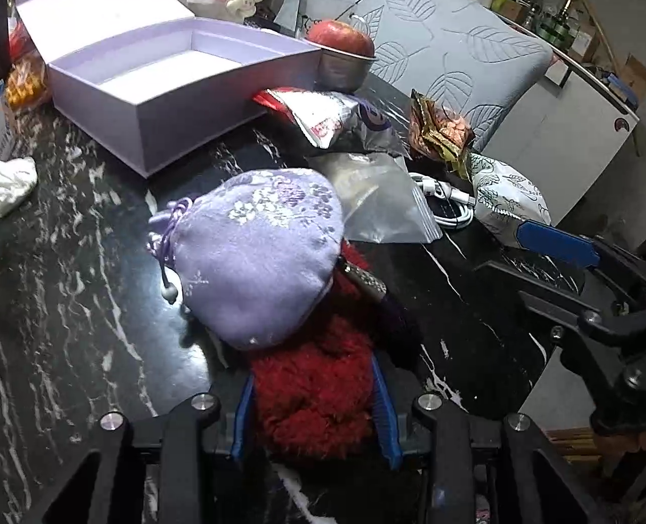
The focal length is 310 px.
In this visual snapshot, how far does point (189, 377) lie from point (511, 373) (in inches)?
7.38

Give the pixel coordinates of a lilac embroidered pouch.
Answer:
[258, 254]

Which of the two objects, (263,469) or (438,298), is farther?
(438,298)

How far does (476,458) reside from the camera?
0.06 meters

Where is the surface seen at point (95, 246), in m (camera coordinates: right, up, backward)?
(-0.135, 0.009, -0.148)

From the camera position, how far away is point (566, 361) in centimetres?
7.3

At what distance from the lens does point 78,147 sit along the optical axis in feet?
0.63

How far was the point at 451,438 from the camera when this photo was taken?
0.206ft

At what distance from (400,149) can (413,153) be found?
0.100ft

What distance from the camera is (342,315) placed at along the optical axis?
10.2 centimetres

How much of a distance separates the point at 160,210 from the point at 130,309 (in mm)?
70

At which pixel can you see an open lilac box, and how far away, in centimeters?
[193,88], 17.6 centimeters

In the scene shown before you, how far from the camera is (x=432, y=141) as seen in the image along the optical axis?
0.24 metres

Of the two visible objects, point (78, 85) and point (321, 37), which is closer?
point (78, 85)

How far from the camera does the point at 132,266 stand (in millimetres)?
148

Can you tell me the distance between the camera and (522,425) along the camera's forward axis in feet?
0.20

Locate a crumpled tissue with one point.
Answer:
[1, 193]

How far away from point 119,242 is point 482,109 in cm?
52.9

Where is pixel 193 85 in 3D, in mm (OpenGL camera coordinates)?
(-88, 121, -174)
